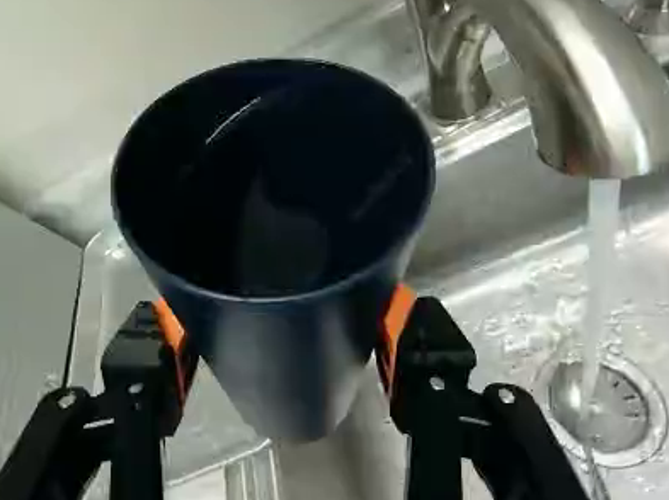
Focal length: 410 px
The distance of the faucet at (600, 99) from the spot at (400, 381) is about 5 inches.
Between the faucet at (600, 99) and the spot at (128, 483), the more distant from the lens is the faucet at (600, 99).
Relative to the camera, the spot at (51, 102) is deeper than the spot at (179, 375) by 10 inches.
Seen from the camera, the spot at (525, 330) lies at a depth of 20 inches.
